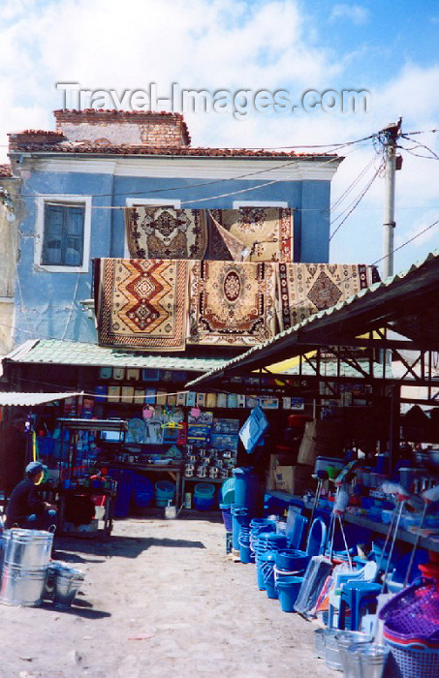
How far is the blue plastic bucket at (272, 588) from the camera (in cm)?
866.4
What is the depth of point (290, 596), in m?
7.945
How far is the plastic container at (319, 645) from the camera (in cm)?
634.8
